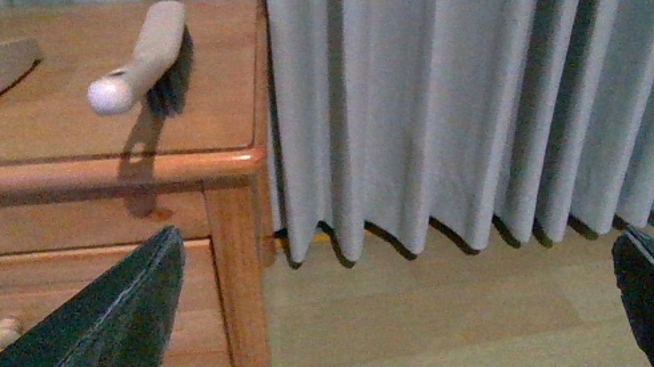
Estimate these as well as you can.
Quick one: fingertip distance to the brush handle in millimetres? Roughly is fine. 323
